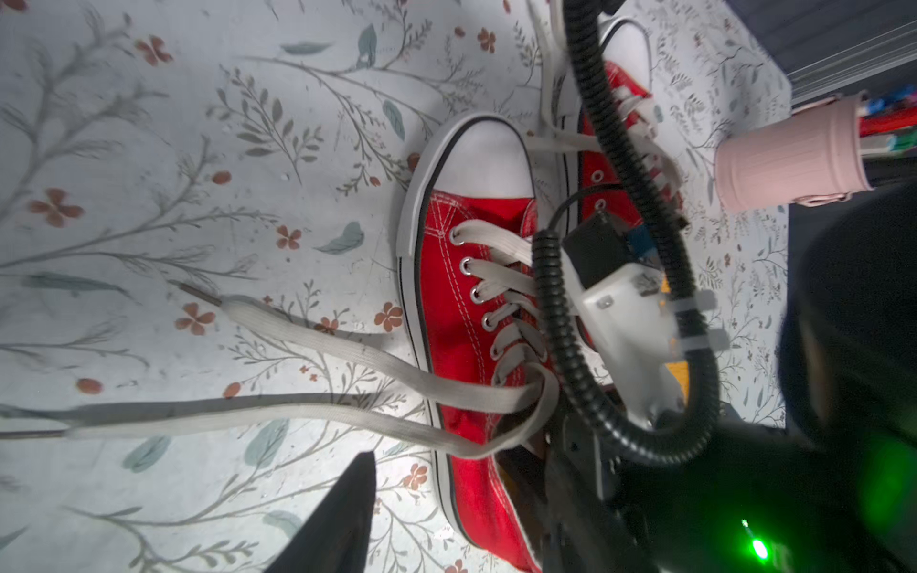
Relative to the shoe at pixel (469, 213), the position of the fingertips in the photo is lower.
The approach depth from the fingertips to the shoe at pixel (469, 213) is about 0.113m.
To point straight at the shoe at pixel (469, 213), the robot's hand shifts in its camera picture up.
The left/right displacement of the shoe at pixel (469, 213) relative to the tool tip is 0.007m right.
